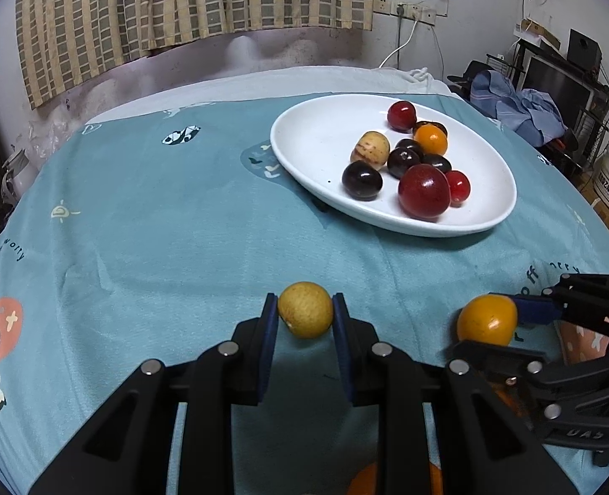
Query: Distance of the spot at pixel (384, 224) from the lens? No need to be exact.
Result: 163mm.
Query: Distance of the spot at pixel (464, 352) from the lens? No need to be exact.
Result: 107mm.
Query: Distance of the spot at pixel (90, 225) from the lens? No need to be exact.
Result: 189mm.
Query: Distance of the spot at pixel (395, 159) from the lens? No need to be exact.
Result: 210mm.
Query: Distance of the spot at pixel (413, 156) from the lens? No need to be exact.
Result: 206mm.
